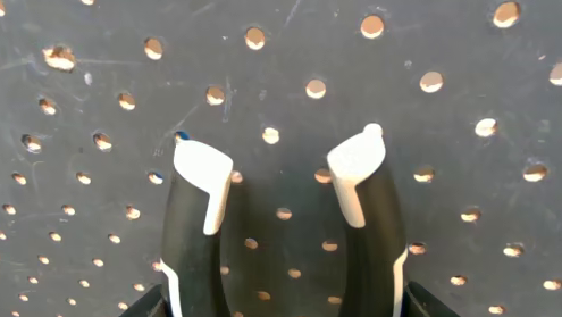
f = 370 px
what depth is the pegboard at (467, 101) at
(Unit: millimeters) The camera is 83 mm from the pegboard at (467, 101).
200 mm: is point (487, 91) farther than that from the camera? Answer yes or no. No
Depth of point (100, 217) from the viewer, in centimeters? It's about 12.6 cm away.
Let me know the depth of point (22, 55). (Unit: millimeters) Around 96 mm.
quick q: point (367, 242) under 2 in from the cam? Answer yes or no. No
